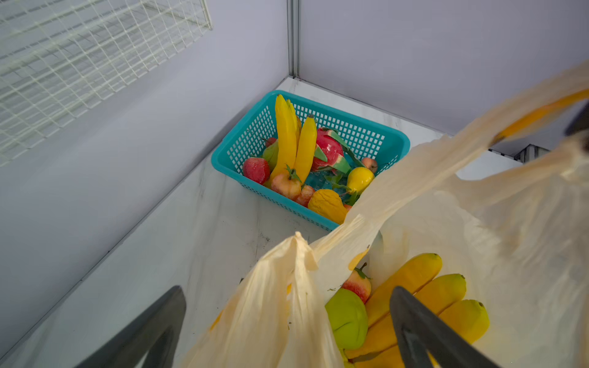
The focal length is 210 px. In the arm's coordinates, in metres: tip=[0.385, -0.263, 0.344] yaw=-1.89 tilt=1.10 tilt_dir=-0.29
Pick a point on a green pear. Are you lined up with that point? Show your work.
Green pear: pixel (346, 309)
Spot straight below the gripper: (299, 332)
Offset right in the picture ~ 0.069 m
Offset up in the picture ~ 0.021 m
Picture right, in the arm's axes = (cos(yaw), sin(yaw)) = (cos(-1.89), sin(-1.89)) = (-0.314, -0.949)
Picture up, in the arm's axes = (-sin(yaw), cos(yaw)) = (0.949, -0.314)
Move = offset right * picture right + offset up * picture up = 0.069 * (-0.314, -0.949) + 0.021 * (0.949, -0.314) = (-0.002, -0.072) m
Goal = tip + move = (0.385, -0.263) + (-0.002, -0.072) = (0.383, -0.335) m
Length of the move = sqrt((-0.002)**2 + (-0.072)**2) = 0.072 m
Lined up (within 0.02 m)? 0.072 >= 0.02, so no
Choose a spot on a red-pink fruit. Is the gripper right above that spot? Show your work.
Red-pink fruit: pixel (256, 167)
Spot straight below the gripper: (299, 332)
Offset right in the picture ~ -0.079 m
Offset up in the picture ~ 0.265 m
Picture right, in the arm's axes = (cos(yaw), sin(yaw)) = (cos(-1.89), sin(-1.89)) = (-0.314, -0.949)
Picture up, in the arm's axes = (-sin(yaw), cos(yaw)) = (0.949, -0.314)
Move = offset right * picture right + offset up * picture up = -0.079 * (-0.314, -0.949) + 0.265 * (0.949, -0.314) = (0.276, -0.008) m
Goal = tip + move = (0.385, -0.263) + (0.276, -0.008) = (0.661, -0.271) m
Length of the move = sqrt(0.276**2 + (-0.008)**2) = 0.276 m
Lined up (within 0.02 m)? 0.276 >= 0.02, so no
